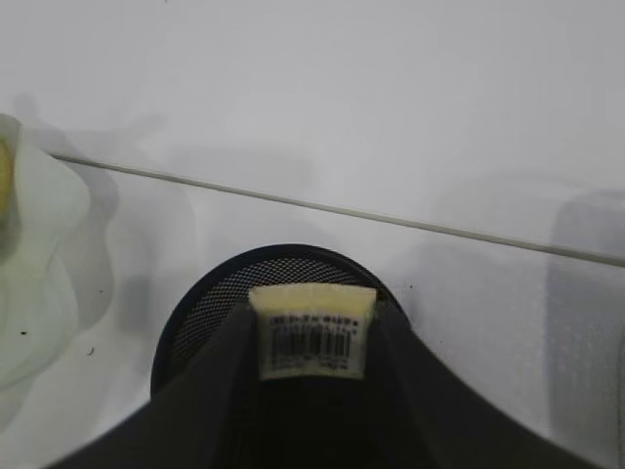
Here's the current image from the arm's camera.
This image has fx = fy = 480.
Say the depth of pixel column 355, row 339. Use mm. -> approximately 111 mm
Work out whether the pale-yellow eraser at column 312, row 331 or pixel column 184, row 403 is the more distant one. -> the pale-yellow eraser at column 312, row 331
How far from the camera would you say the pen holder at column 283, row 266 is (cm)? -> approximately 17.7 cm
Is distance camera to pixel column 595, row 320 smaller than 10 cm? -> no
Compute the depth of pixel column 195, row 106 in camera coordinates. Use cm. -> approximately 34.1 cm
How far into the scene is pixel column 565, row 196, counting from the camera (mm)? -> approximately 300 mm
